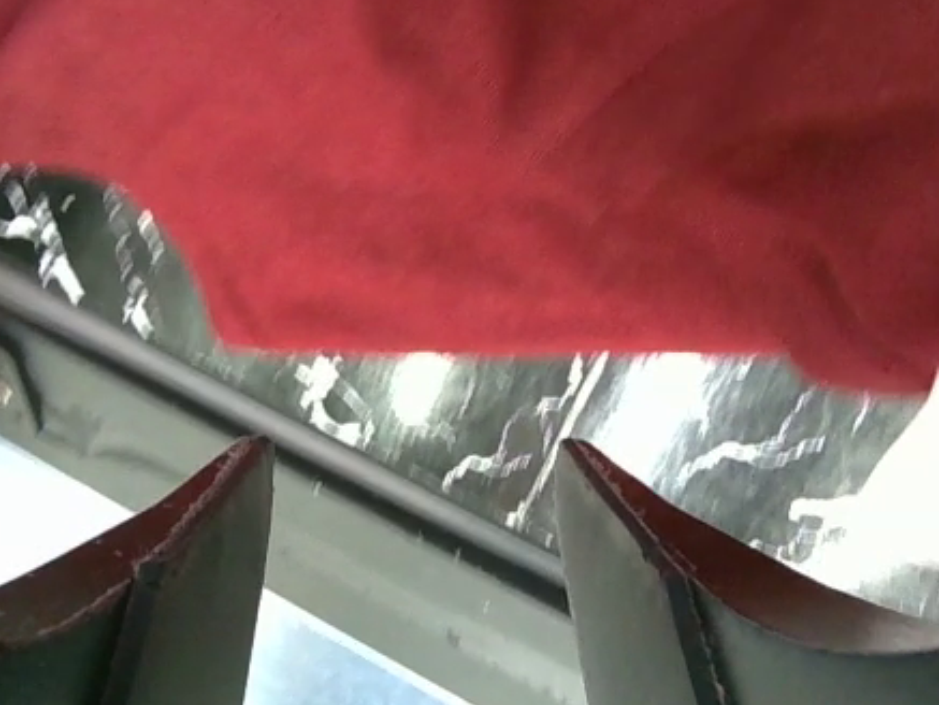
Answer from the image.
Prompt: Robot self-check: advance 5 centimetres in gripper direction; still short of the maroon cloth at (x=471, y=87)?
Response: Yes

Prompt: Gripper aimed at the maroon cloth at (x=471, y=87), within 1.3 centimetres?
Response: No

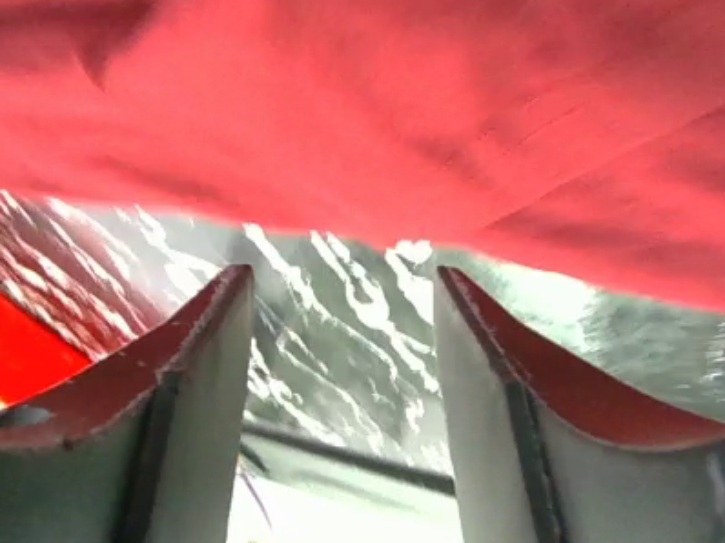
Prompt: Robot self-check: advance 1.7 centimetres in gripper direction; still short of the maroon cloth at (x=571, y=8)?
Response: Yes

Prompt: Gripper aimed at the maroon cloth, within 3 centimetres?
Response: No

